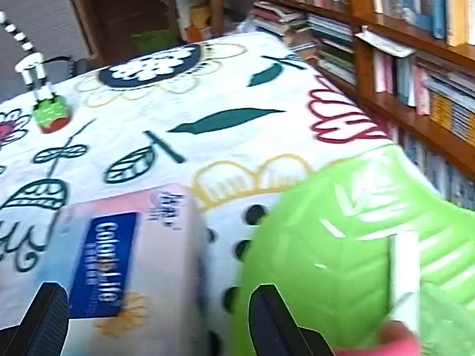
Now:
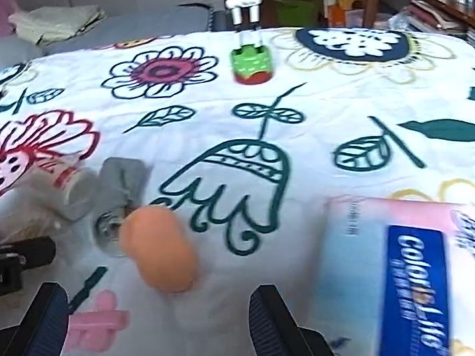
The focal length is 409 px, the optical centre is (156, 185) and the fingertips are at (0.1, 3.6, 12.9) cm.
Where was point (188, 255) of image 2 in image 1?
out of view
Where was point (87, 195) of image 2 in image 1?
out of view
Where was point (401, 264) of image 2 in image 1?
[94, 245]
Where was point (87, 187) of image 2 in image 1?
out of view
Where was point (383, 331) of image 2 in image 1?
[70, 297]
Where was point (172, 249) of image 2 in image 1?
out of view
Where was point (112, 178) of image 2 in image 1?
out of view
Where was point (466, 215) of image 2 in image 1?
[168, 192]
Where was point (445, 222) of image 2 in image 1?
[144, 203]
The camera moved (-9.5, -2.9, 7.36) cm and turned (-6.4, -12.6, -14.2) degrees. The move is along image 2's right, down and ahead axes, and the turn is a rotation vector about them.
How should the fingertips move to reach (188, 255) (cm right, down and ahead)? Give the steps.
Same point in image 1: out of view, so can't triangulate
Estimated depth ≈ 22.4 cm
Right of the camera = (x − centre x) × depth / focal length = (188 − 156) × 22.4 / 409 = 1.8 cm
Down from the camera = (y − centre y) × depth / focal length = (255 − 185) × 22.4 / 409 = 3.8 cm
From the fingertips = (right, down, depth) − fingertips = (1.8, 3.8, 22.4) − (0.1, 3.6, 12.9) = (1.7, 0.2, 9.5) cm
Between the fingers? no
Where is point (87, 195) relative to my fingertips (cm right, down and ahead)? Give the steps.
Same point in image 1: out of view, so can't triangulate
Estimated depth ≈ 29.3 cm
Right of the camera = (x − centre x) × depth / focal length = (87 − 156) × 29.3 / 409 = -4.9 cm
Down from the camera = (y − centre y) × depth / focal length = (195 − 185) × 29.3 / 409 = 0.7 cm
From the fingertips = (right, down, depth) − fingertips = (-4.9, 0.7, 29.3) − (0.1, 3.6, 12.9) = (-5.0, -2.9, 16.4) cm
Between the fingers? no
